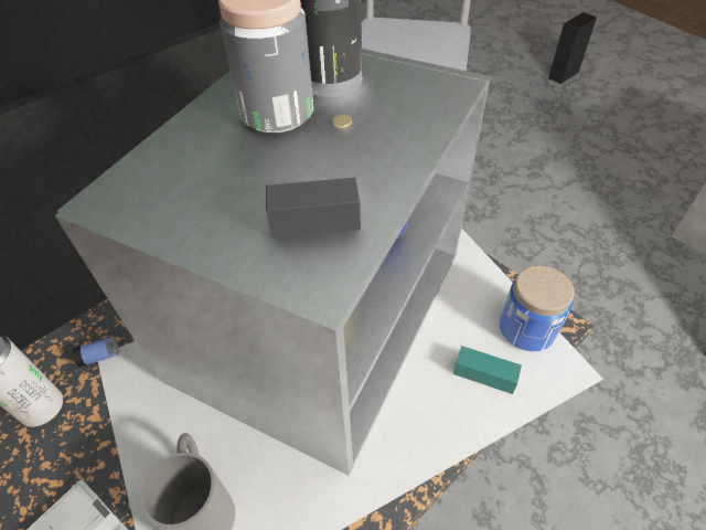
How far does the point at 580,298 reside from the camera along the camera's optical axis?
1736 millimetres

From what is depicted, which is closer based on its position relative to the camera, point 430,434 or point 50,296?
point 430,434

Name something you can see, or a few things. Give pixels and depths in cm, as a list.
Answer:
- jar (268, 62): 45.1 cm
- box (312, 208): 39.8 cm
- mug (186, 493): 56.8 cm
- block (488, 370): 63.5 cm

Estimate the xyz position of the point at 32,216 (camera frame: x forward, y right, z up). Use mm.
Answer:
(901, -560, 84)

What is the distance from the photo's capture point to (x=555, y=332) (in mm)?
653

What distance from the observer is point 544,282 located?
63.7 cm

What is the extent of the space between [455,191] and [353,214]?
0.292 metres

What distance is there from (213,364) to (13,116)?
56.8 centimetres

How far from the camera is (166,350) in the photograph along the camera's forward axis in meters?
0.566

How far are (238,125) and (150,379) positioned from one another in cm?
35.8

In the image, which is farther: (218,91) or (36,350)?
(36,350)

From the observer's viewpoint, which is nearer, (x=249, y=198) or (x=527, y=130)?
(x=249, y=198)

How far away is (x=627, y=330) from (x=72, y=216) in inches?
65.55

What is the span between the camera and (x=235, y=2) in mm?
434

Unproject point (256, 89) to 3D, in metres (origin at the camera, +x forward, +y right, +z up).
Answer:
(0.472, -0.088, 0.160)

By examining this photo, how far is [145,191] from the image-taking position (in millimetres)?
460

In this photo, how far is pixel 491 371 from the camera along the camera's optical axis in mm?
633

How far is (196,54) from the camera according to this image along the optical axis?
94.4 centimetres
